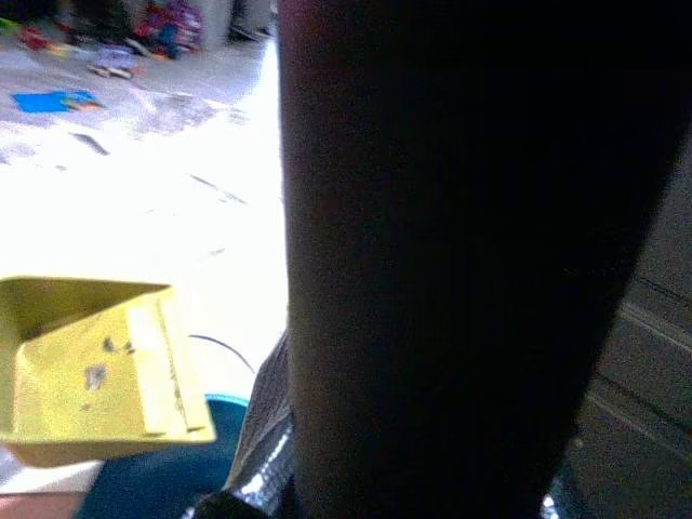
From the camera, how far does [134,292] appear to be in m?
0.665

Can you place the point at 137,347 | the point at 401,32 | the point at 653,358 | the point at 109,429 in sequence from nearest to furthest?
1. the point at 401,32
2. the point at 653,358
3. the point at 109,429
4. the point at 137,347

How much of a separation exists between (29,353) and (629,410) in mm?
703

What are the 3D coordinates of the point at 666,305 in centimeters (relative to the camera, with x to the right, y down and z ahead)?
(27.6, 4.5, 37.7)

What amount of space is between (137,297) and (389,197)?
0.692 m

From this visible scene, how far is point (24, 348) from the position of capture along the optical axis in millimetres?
571

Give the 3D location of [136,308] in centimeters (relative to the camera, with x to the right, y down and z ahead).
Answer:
(-30.7, 8.1, 64.7)

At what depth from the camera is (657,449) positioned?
426mm

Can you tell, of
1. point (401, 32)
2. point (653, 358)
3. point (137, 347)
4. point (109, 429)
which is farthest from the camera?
point (137, 347)

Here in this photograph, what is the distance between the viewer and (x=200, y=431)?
524 millimetres

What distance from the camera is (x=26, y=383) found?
21.14 inches

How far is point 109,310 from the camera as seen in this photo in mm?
638

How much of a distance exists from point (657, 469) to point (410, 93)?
539 millimetres

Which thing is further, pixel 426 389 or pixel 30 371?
pixel 30 371

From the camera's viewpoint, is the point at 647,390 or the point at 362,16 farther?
the point at 647,390

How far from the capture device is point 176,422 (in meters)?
0.524

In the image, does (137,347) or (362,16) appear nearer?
(362,16)

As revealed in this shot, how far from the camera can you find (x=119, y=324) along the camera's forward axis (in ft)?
2.040

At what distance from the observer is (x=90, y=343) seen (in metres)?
0.596

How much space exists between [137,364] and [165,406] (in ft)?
0.254

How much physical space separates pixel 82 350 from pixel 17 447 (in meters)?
0.164

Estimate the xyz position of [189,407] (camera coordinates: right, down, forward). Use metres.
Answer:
(-0.191, 0.188, 0.539)

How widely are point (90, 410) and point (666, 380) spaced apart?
61.7 cm
